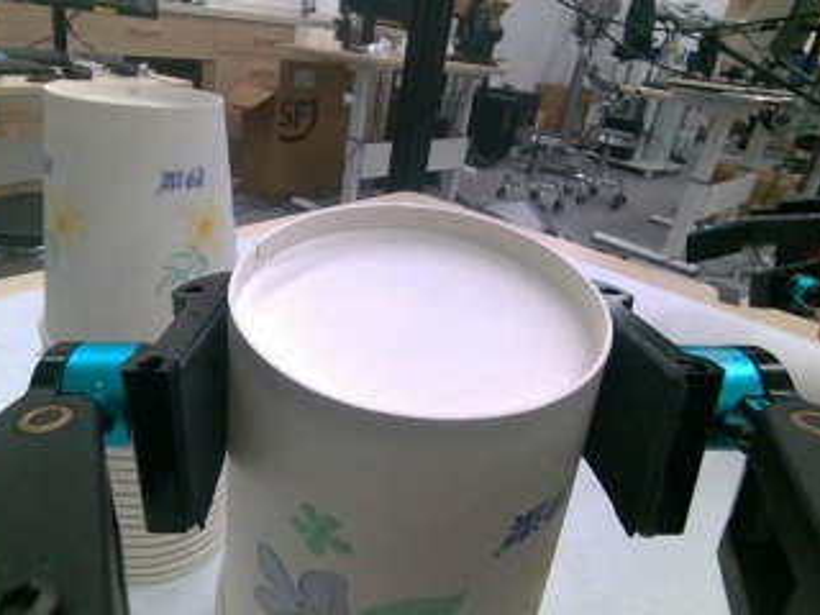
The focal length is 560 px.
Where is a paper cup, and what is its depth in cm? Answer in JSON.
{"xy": [139, 237], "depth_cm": 16.4}
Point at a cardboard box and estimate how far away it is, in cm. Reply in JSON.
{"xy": [295, 121], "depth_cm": 264.8}
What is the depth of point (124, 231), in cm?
16.2
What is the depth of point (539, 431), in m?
0.07
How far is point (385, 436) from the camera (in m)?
0.07
